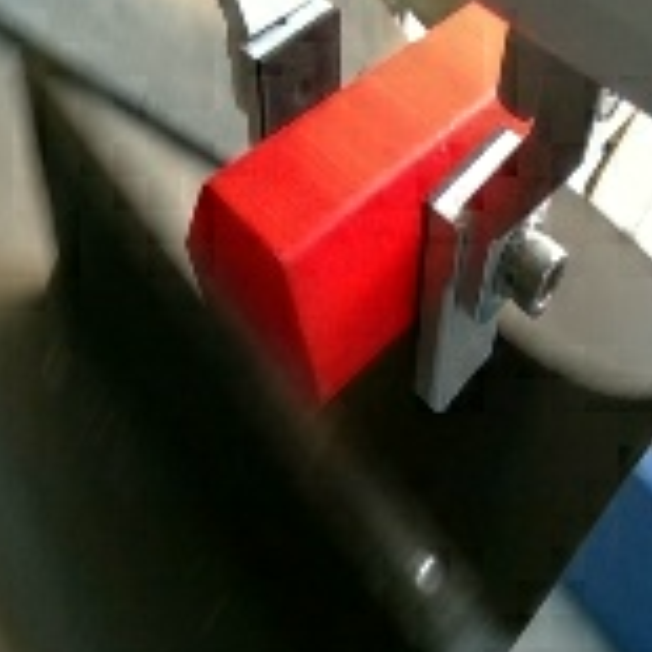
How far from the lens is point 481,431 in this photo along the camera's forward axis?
0.588ft

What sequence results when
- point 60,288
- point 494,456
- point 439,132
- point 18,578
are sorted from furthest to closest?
point 494,456, point 60,288, point 439,132, point 18,578

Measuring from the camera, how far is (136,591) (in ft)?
0.352

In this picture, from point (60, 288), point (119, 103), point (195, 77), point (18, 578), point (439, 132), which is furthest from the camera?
point (195, 77)

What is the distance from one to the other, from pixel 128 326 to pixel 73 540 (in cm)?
3.5

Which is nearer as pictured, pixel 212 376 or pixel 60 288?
pixel 212 376

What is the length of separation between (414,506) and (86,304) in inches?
3.86

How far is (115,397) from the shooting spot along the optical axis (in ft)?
0.477

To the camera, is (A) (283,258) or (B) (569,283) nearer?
(A) (283,258)

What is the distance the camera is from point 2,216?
0.173 meters

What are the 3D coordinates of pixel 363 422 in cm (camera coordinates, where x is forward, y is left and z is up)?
(19.8, -1.2, -2.2)

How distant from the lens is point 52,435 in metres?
0.123

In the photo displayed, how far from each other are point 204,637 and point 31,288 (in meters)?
0.082

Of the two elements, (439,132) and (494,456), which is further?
(494,456)

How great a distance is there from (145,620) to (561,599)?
0.203 meters

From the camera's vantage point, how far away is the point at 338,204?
0.362ft

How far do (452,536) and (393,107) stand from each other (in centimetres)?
9.5

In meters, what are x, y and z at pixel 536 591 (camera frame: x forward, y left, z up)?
(0.168, -0.056, -0.053)

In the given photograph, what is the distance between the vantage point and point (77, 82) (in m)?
0.320

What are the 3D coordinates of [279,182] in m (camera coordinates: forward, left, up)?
(0.115, 0.008, 0.018)

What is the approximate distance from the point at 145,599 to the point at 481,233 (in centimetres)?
7.3

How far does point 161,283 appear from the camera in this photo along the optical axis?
0.366 ft

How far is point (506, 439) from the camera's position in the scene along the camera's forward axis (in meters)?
0.175
